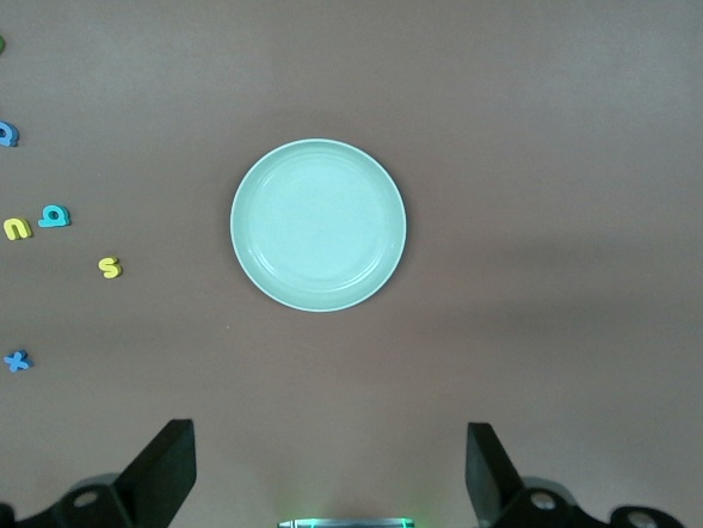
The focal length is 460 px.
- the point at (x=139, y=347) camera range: 595 millimetres.
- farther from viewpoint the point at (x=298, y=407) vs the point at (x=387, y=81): The point at (x=298, y=407).
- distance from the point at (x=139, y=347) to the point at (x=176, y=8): 399 millimetres.
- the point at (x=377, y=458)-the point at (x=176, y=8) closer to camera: The point at (x=176, y=8).
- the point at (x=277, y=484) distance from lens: 651 millimetres.
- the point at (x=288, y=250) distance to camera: 551 millimetres.
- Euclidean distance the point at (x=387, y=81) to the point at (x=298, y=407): 422 millimetres.
